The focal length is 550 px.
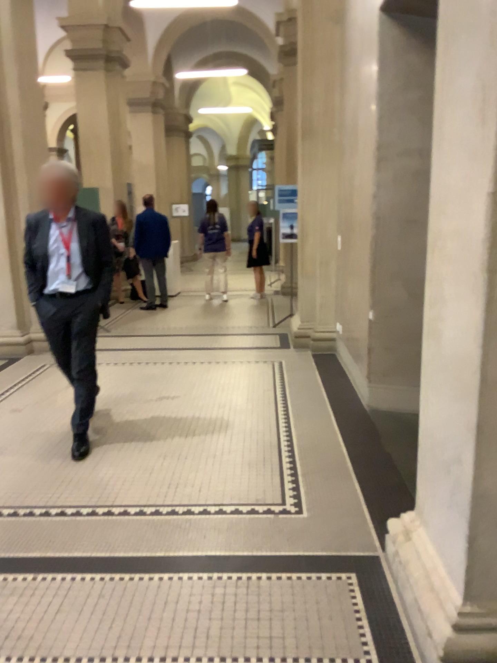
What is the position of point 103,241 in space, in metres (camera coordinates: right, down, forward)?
(-0.90, -0.52, 3.43)

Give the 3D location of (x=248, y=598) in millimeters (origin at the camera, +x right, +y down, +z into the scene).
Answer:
(4, 1041, 2076)

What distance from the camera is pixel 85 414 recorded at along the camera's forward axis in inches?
134

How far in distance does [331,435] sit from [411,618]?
5.93ft

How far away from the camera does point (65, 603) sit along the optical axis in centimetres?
207

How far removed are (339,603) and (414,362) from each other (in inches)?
89.2

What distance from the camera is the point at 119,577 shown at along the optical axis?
2.22 metres

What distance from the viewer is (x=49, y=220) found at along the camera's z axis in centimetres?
329

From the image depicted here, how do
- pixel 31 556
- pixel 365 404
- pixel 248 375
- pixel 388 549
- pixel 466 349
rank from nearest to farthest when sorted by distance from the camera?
1. pixel 466 349
2. pixel 388 549
3. pixel 31 556
4. pixel 365 404
5. pixel 248 375

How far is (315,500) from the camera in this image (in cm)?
279

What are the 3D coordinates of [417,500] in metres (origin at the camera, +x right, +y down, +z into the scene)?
(0.59, 0.62, 1.92)

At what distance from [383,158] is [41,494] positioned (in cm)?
295

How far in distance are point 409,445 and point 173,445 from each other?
1.49 metres

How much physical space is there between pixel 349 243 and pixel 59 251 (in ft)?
6.64

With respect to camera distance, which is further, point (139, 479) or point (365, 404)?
point (365, 404)

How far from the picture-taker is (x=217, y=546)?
7.91 feet

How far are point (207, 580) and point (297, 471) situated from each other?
102 centimetres

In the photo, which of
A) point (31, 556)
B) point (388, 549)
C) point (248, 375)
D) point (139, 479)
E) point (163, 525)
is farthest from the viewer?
point (248, 375)

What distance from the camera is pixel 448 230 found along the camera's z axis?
1.72m

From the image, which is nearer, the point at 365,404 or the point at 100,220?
the point at 100,220

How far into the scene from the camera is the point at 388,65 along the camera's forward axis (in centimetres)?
357

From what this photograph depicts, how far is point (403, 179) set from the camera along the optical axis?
3705 millimetres

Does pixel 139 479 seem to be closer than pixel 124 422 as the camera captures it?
Yes
